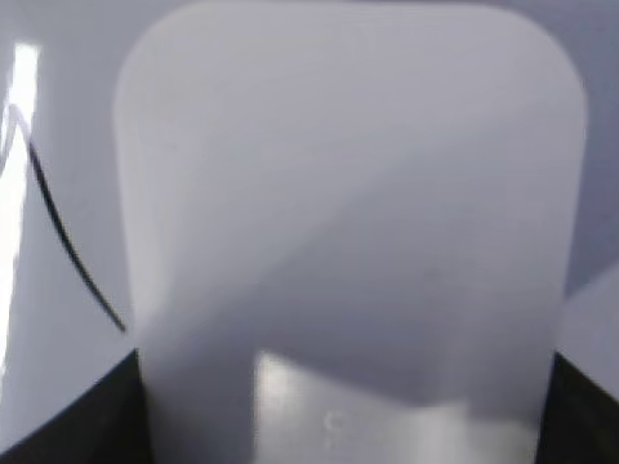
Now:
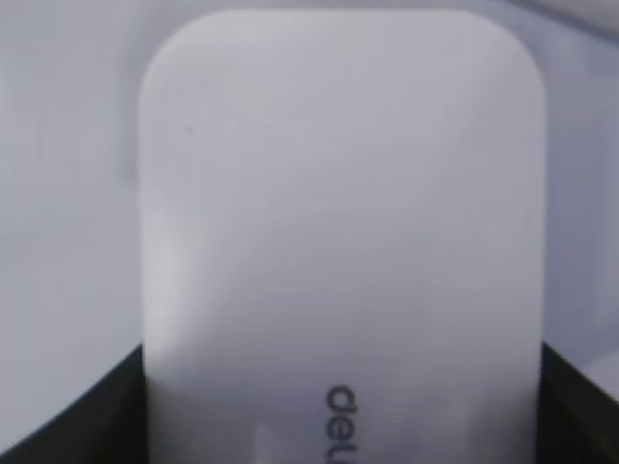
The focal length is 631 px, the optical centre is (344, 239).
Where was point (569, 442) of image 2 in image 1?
on the gripper
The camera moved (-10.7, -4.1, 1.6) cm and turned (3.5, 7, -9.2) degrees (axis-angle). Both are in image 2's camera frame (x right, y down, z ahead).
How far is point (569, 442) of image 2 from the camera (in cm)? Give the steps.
Match in image 1: it moves with the camera, so can't triangulate
Estimated depth ≈ 8.7 cm
